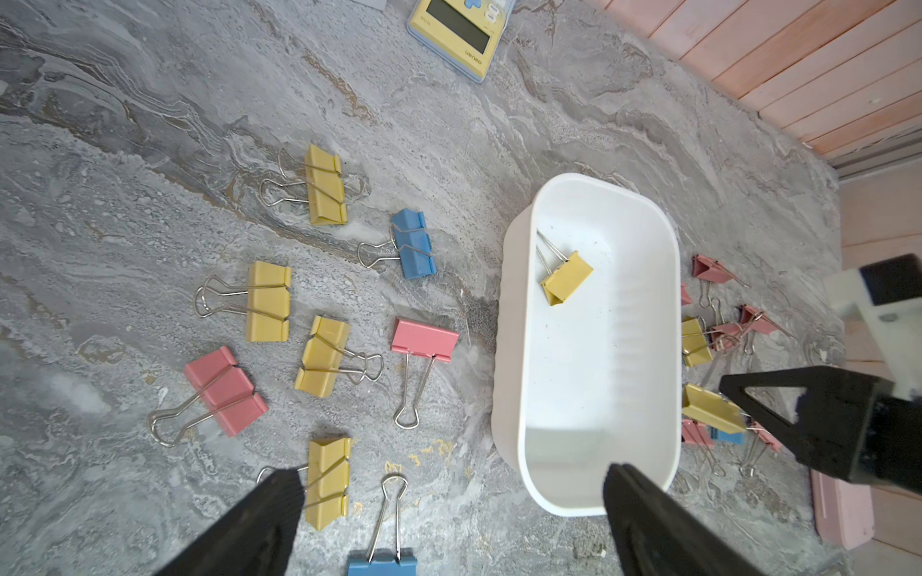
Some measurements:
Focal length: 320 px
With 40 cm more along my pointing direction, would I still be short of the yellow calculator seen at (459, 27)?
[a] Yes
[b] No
[b] No
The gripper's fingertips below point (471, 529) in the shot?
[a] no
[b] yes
[a] no
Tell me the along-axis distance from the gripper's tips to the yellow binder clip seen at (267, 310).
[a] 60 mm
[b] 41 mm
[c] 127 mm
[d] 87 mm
[c] 127 mm
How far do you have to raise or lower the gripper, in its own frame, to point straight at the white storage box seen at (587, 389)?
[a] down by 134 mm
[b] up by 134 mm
[a] down by 134 mm
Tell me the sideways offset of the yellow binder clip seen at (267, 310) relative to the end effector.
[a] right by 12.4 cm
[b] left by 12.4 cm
[b] left by 12.4 cm
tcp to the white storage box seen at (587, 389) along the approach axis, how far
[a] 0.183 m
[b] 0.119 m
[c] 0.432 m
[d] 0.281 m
[a] 0.183 m
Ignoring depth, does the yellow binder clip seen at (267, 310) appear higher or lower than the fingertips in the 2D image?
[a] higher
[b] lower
[a] higher
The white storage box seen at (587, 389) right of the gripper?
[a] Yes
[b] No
[a] Yes
